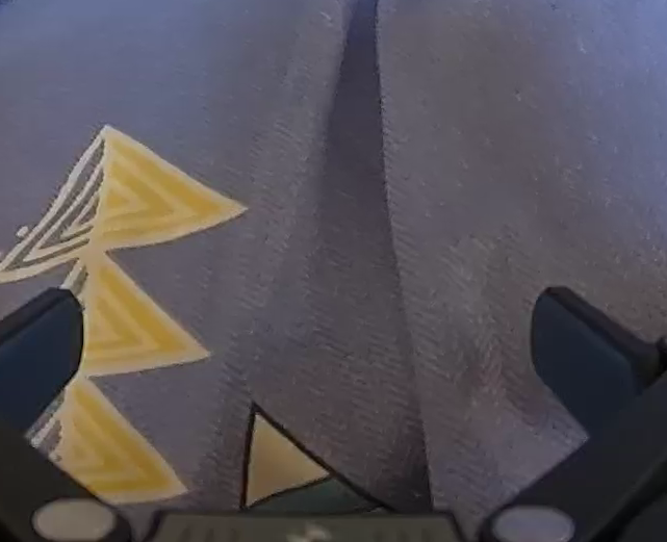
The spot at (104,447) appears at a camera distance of 17.3 cm.
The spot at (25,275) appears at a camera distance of 21.8 cm.
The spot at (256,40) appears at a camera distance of 23.3 cm.
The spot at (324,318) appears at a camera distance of 16.9 cm.
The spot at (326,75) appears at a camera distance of 19.5 cm.
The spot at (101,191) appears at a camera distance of 22.4 cm.
